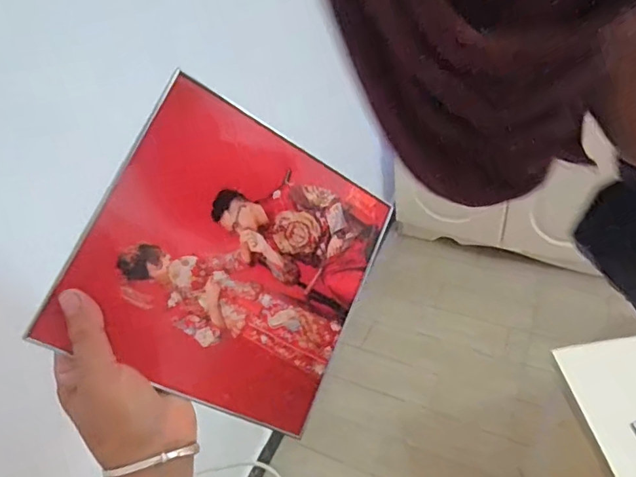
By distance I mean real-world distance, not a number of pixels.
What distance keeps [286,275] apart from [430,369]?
1.417m

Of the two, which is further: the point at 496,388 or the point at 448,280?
the point at 448,280

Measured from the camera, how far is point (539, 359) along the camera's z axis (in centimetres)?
151.9

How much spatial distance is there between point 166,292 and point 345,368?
4.702ft

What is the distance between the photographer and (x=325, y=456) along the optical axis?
1596 millimetres

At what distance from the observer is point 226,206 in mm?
369

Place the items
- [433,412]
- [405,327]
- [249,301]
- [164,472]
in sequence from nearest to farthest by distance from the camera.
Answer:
[164,472], [249,301], [433,412], [405,327]

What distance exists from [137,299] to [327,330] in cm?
14.5

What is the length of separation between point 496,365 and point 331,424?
22.12 inches

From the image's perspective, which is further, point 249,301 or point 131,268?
point 249,301

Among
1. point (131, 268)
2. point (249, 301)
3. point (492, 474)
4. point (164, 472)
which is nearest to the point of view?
point (164, 472)

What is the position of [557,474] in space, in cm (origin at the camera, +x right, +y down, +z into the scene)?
(64.1, 63.2, 134.5)

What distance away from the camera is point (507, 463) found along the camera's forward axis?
1426mm

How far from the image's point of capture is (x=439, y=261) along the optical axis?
1883mm

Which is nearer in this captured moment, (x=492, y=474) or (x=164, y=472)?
(x=164, y=472)

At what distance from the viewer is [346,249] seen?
0.411 m

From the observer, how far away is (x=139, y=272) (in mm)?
340

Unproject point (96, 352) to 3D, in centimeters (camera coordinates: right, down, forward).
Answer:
(-13.4, 6.9, 31.1)

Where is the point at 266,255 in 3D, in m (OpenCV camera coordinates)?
(-0.039, 0.013, 0.382)

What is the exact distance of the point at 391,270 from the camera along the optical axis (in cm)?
191.1

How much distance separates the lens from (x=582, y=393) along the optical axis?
94.1cm

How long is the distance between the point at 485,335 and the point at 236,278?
150.9 cm

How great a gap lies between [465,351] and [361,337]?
35.3cm
